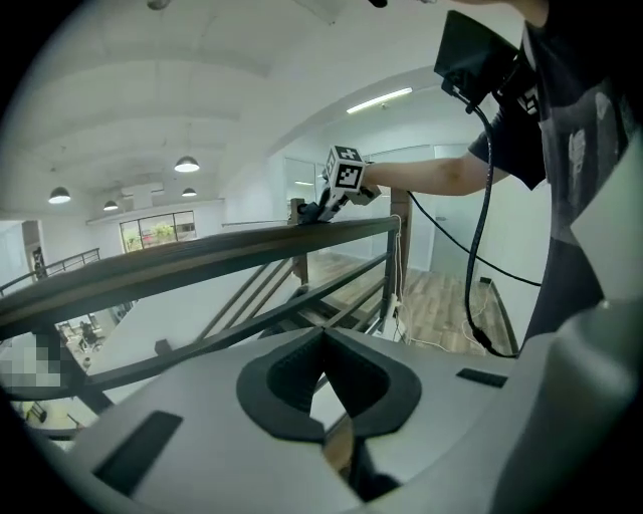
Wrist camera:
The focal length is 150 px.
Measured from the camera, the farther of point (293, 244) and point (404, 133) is point (404, 133).
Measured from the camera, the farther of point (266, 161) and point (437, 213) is point (266, 161).
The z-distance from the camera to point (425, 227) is 2.4 m.
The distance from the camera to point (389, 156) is 2.5 m.
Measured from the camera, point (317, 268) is 2.9 m away.
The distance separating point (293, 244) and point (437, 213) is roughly 2.8 m.
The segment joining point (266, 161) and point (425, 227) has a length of 3.2 m.
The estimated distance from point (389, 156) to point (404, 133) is 0.5 m.
